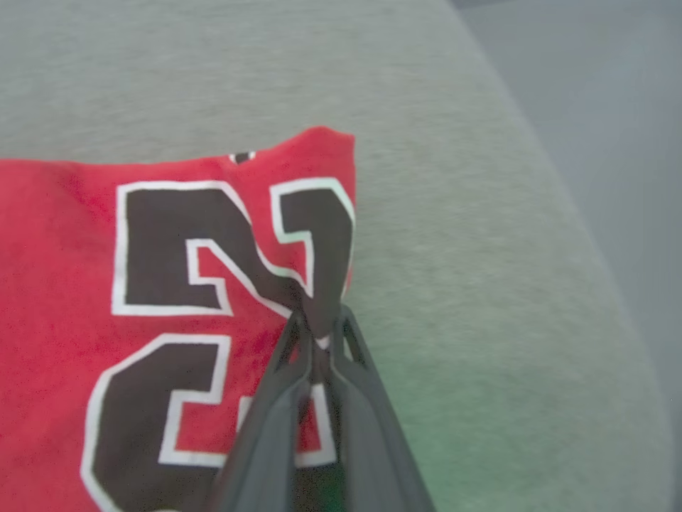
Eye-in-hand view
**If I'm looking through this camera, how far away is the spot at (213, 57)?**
17.6 centimetres

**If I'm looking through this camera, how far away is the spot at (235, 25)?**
18.8 centimetres

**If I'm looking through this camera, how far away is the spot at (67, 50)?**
17.2 centimetres

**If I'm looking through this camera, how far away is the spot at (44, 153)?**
14.6 centimetres

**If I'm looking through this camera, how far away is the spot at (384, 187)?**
15.3 centimetres

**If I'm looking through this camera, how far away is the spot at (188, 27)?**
18.4 centimetres

